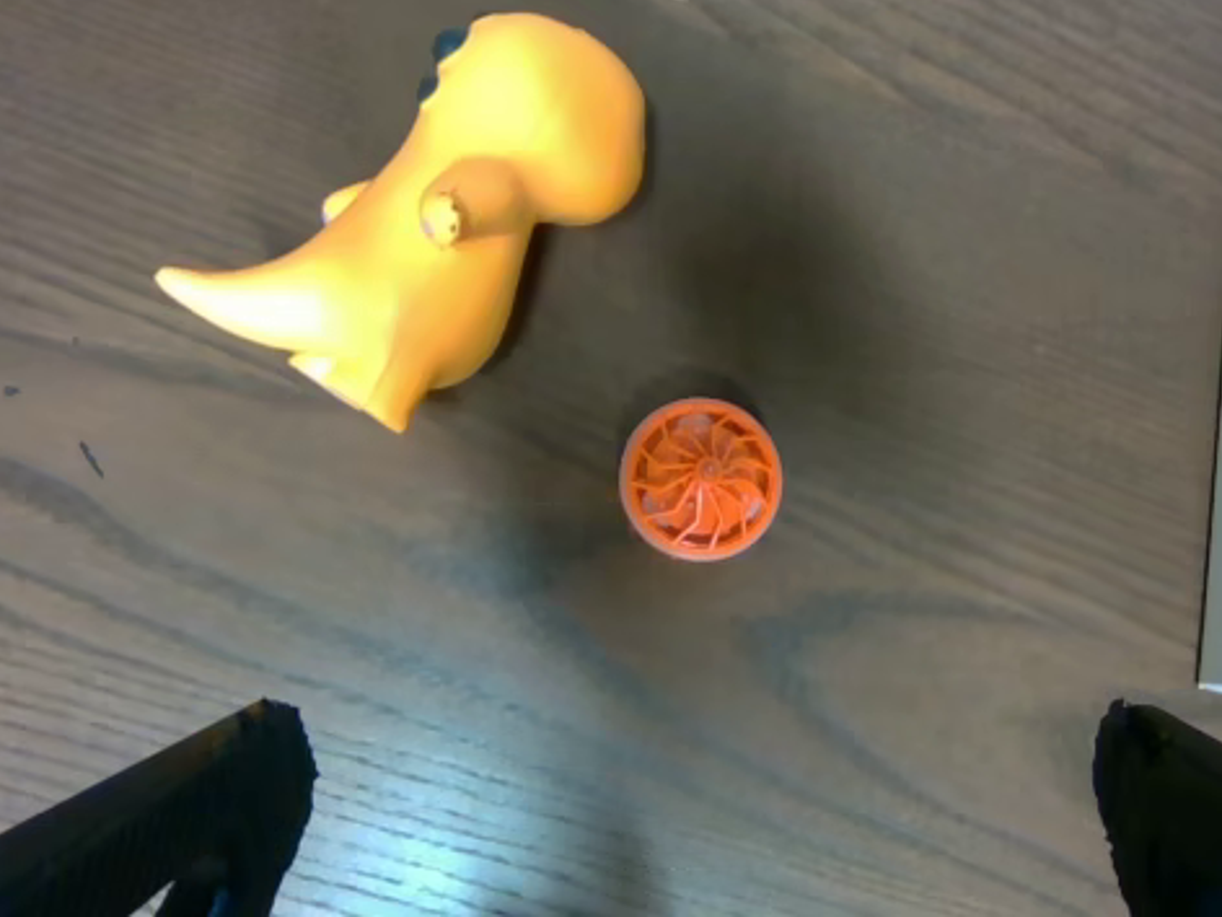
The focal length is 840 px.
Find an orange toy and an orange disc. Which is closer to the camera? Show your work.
Orange toy: at (381, 299), depth: about 22.5 cm
Orange disc: at (702, 459), depth: about 26.2 cm
Depths: 22.5 < 26.2
Closer: orange toy
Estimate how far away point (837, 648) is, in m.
0.29
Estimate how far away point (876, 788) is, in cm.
28.0
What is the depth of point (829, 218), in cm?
31.4
